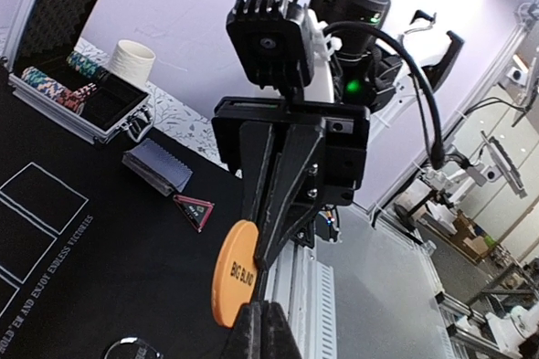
Tell me how far the end effector's fingertips are from the red-edged triangle.
(A) 375mm (B) 210mm
-> A
